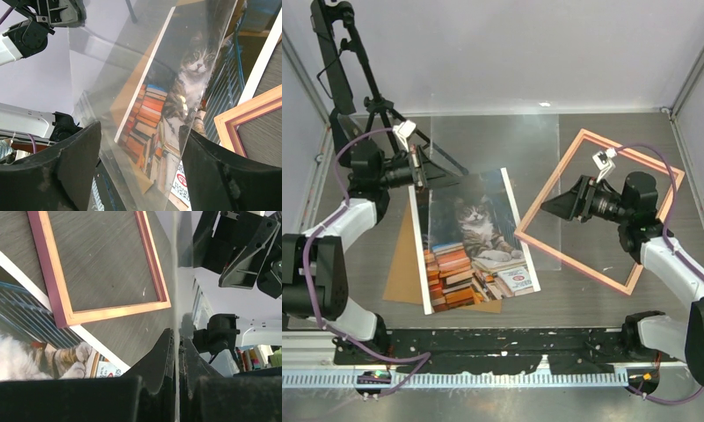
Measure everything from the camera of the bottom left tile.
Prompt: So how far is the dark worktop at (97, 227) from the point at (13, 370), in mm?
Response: 312 mm

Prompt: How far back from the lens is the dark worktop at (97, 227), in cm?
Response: The camera is 51.3 cm from the dark worktop at (97, 227).

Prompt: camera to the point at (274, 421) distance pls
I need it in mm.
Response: That's 29 mm.

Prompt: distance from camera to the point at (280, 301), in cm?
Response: Somewhere near 87.4 cm.

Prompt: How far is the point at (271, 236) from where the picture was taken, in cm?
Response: The depth is 32.9 cm.

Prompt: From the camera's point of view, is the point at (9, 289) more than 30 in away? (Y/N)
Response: N

